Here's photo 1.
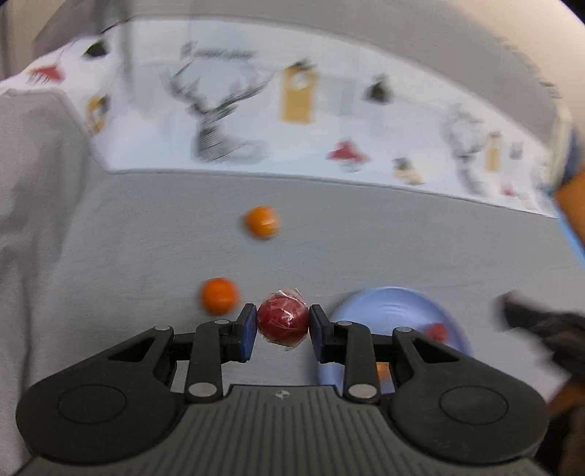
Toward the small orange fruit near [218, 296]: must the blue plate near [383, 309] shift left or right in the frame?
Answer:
left
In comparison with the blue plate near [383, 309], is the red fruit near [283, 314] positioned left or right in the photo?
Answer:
left
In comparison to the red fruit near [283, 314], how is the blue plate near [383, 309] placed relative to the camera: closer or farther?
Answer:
farther
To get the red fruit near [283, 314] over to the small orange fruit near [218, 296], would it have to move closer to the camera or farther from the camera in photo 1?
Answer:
farther
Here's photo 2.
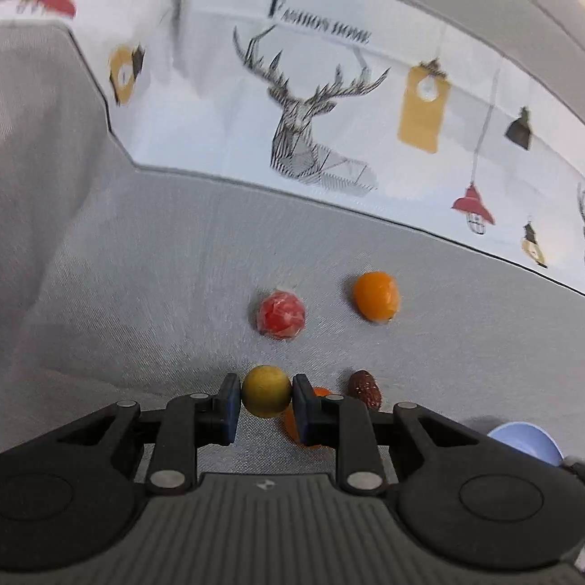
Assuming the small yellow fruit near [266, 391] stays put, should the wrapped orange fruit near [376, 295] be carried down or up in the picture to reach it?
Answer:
down
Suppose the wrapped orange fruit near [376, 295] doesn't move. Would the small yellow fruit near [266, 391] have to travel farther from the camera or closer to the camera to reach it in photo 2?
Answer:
farther
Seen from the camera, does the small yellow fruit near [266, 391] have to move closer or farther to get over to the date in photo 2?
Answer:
farther
